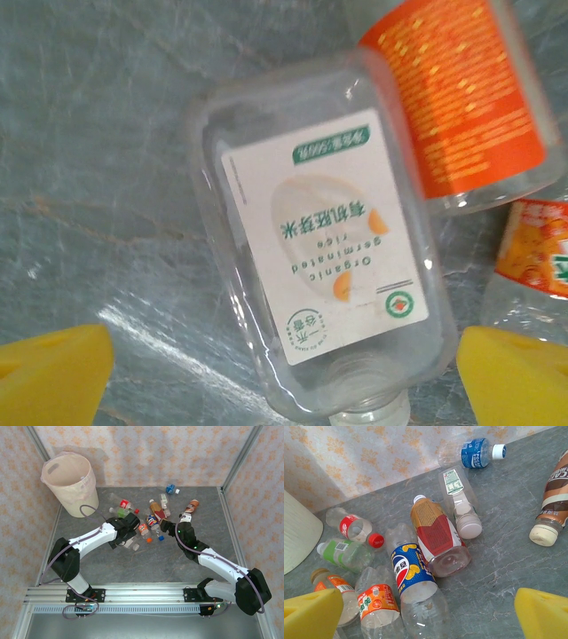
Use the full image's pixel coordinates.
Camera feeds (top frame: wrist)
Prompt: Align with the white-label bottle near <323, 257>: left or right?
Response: right

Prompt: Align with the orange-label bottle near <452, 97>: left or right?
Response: right

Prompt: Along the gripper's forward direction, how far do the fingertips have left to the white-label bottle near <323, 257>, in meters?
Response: around 0.045 m

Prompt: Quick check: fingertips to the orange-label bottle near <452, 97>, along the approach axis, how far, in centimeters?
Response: around 6.6 cm

